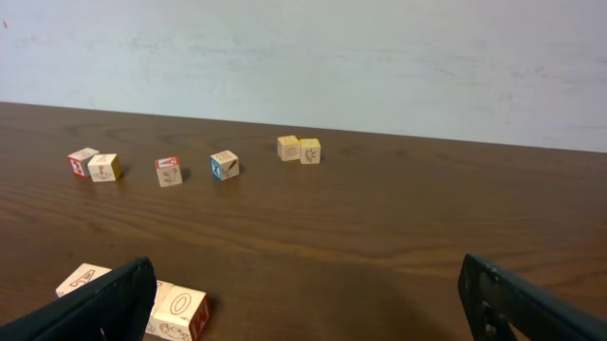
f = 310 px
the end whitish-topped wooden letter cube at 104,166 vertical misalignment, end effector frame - down by 0.099 m
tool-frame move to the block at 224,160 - left by 0.110 m, then down by 0.097 m, then forward by 0.326 m
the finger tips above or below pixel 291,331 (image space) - above
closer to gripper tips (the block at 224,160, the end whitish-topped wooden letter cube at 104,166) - the block
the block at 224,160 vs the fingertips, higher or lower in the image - higher
